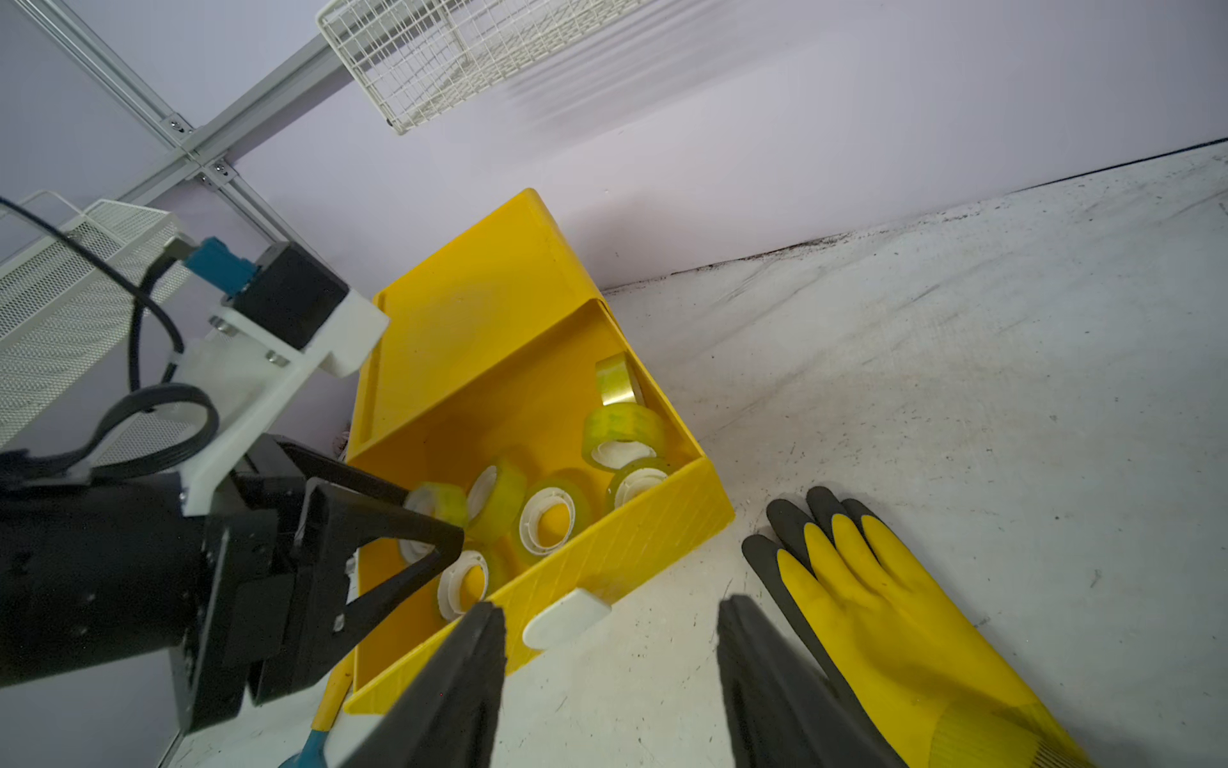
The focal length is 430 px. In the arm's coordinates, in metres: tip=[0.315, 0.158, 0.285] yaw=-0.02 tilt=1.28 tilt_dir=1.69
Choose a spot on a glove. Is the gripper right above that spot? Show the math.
Glove: at (897, 612)
Spot straight below the gripper: (794, 763)
Offset right in the picture ≈ 0.085 m
Offset up in the picture ≈ 0.064 m
Picture right, in the arm's axes = (cos(yaw), sin(yaw)) = (cos(-0.02), sin(-0.02)) = (1.000, -0.020)
Picture up, in the arm's axes = (-sin(yaw), cos(yaw)) = (0.020, 1.000)
Move = offset right × picture right + offset up × picture up = 0.085 × (1.000, -0.020) + 0.064 × (0.020, 1.000) = (0.086, 0.062) m
New position = tip + move = (0.315, 0.158) + (0.086, 0.062) = (0.401, 0.220) m
Length of the move = √(0.086² + 0.062²) = 0.106 m
Lined up (within 0.02 m)? 0.106 ≥ 0.02, so no
